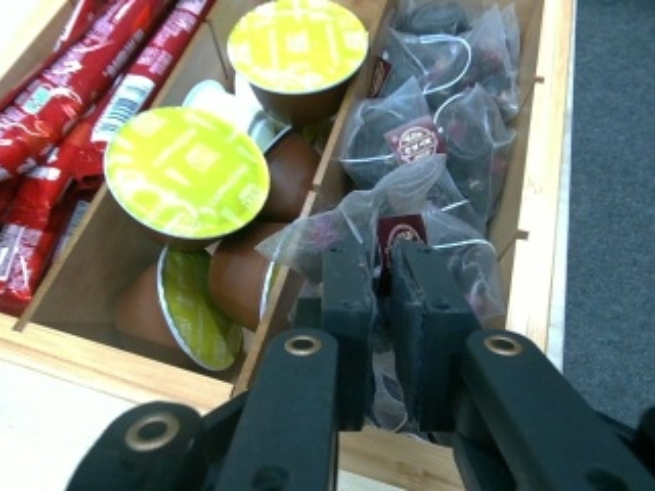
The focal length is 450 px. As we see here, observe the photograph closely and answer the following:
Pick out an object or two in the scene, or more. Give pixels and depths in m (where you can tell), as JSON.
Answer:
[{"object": "maroon tag", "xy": [402, 234]}, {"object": "open wooden tea box", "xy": [541, 193], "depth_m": 0.146}]

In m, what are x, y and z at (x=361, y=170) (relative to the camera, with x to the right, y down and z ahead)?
(0.013, -0.029, 0.172)

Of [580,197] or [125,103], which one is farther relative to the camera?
[580,197]

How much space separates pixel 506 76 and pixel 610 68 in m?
1.18

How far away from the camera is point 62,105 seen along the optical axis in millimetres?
172

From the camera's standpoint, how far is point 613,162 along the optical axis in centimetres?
98.6

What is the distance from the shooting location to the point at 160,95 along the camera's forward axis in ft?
0.57

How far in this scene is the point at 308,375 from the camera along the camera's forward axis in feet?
0.21

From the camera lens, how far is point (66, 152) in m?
0.17

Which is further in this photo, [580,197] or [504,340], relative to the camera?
[580,197]

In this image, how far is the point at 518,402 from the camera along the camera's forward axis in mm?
58

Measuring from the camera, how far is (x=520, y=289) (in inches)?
5.18

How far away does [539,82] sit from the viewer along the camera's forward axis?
0.17 m

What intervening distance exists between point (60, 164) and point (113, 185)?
50 millimetres

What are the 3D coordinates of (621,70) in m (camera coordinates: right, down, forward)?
(0.750, -0.447, 1.110)

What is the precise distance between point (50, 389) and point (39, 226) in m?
0.08

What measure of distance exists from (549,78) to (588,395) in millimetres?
792
